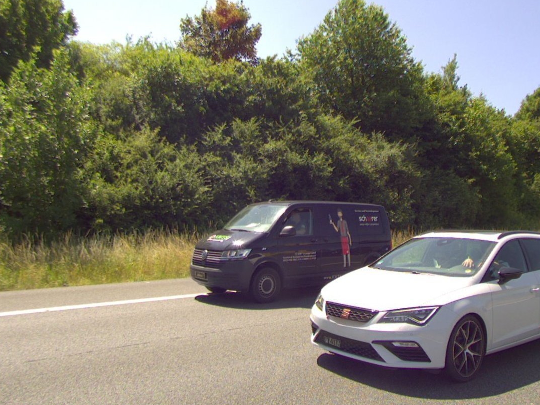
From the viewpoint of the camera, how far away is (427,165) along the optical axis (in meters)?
30.6

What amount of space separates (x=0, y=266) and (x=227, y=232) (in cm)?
578

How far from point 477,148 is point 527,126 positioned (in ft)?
54.6

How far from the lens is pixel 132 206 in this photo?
56.4ft

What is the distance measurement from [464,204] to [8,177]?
23.0 m

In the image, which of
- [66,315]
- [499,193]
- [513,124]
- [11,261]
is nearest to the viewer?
[66,315]

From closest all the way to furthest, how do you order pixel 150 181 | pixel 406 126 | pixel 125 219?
pixel 125 219, pixel 150 181, pixel 406 126

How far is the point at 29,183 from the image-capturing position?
47.5ft

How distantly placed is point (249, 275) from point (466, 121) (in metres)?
27.9

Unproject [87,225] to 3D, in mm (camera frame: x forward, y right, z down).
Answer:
(16624, -6015, 738)

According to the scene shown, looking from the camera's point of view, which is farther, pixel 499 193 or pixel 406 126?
pixel 499 193

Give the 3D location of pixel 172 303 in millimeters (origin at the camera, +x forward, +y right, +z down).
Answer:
(9030, -1766, 1773)

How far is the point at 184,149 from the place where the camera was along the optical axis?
63.7 feet

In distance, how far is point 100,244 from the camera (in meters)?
15.8

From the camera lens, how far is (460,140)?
30.6 meters

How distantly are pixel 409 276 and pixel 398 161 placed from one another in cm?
2022

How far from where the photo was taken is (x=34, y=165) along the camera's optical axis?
1424cm

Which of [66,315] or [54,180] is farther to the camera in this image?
[54,180]

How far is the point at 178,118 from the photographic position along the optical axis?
879 inches

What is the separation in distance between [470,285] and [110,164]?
15332mm

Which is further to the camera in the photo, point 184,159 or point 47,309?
point 184,159

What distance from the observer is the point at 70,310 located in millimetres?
8326

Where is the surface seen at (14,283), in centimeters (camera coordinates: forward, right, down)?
(1140, -581, 179)
